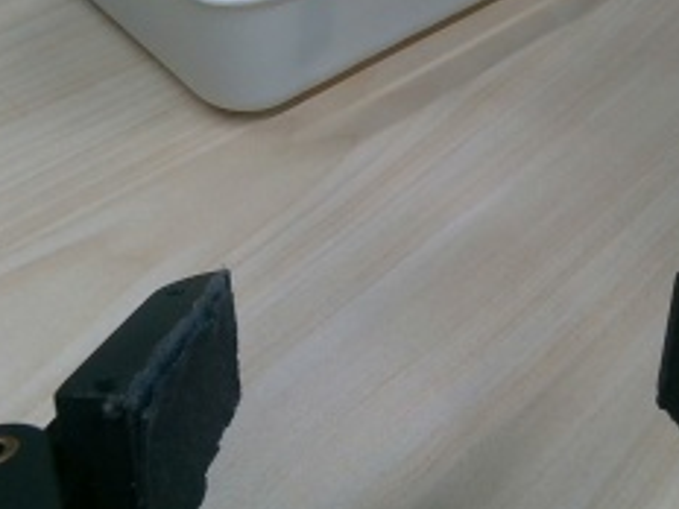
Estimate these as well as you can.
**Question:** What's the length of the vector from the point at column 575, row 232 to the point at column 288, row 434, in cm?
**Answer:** 11.0 cm

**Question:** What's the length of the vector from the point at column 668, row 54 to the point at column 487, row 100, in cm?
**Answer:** 8.8 cm

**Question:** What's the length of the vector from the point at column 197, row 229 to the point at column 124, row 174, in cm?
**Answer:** 3.5 cm

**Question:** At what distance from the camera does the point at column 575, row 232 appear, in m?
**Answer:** 0.199 m

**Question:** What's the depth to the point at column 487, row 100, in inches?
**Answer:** 9.3 in

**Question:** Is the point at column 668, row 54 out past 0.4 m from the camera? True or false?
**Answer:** False

